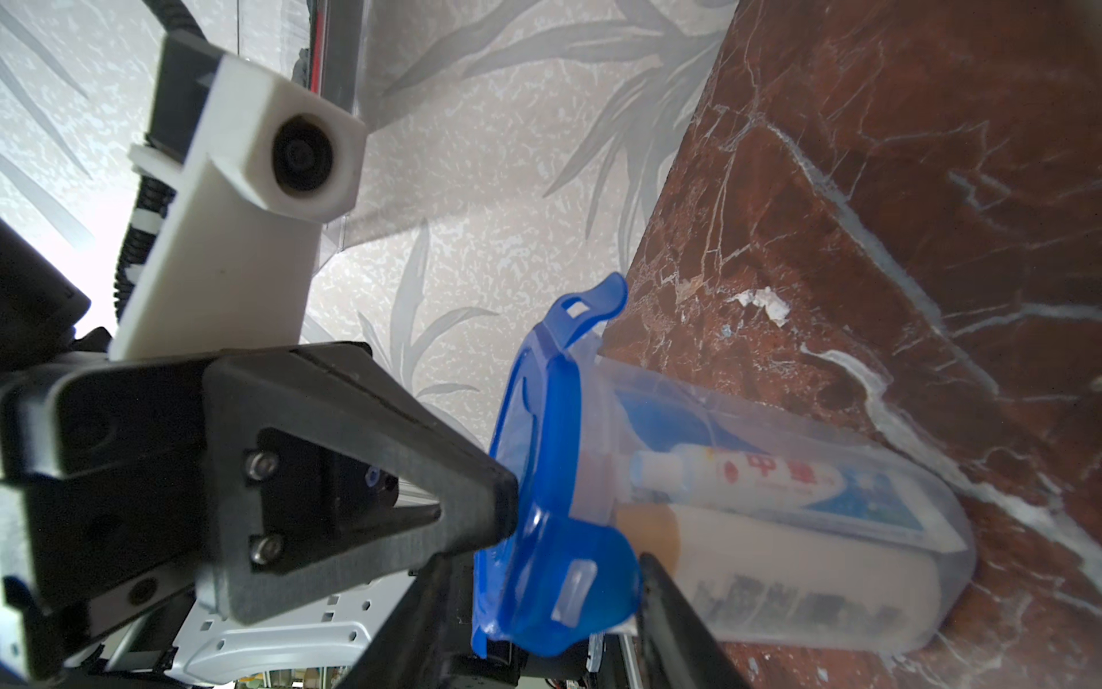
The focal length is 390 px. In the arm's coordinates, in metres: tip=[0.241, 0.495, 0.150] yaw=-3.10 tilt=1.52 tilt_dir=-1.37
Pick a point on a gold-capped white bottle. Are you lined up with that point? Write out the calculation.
Gold-capped white bottle: pixel (775, 572)
Where the gripper would land if lowered straight down: (725, 602)
Error right in the picture ≈ 0.009 m
Error up in the picture ≈ 0.005 m
Picture right, in the arm's axes = (cos(yaw), sin(yaw)) = (cos(-3.10), sin(-3.10)) = (-0.999, -0.042)
Picture up, in the arm's axes = (-sin(yaw), cos(yaw)) = (0.042, -0.999)
Move = error right * picture right + error up * picture up = 0.009 * (-0.999, -0.042) + 0.005 * (0.042, -0.999) = (-0.009, -0.005) m
Target = tip + move = (0.241, 0.495) + (-0.009, -0.005) = (0.232, 0.490) m
Length of the move = sqrt((-0.009)^2 + (-0.005)^2) = 0.010 m
Lined up (within 0.02 m)? 0.010 < 0.02, so yes
